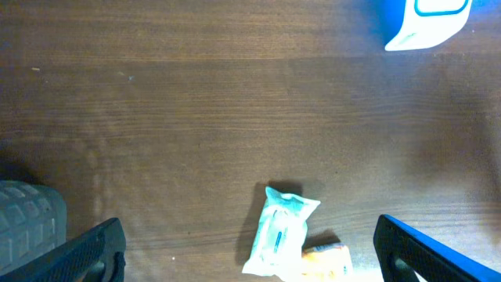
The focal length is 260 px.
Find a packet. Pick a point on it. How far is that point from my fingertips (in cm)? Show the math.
Where the fingertips would meet: pixel (248, 231), depth ≈ 9.5 cm
Packet: pixel (287, 208), depth ≈ 34.6 cm
Ahead = object depth - fingertip depth = 34.6 - 9.5 = 25.1 cm
Right of the fingertips ≈ 5.0 cm
Down from the fingertips ≈ 5.8 cm
Distance = sqrt(ahead^2 + right^2 + down^2) = sqrt(25.1^2 + 5.0^2 + 5.8^2) = 26.2 cm
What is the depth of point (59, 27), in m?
0.349
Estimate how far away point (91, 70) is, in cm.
35.3
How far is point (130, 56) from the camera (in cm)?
35.7
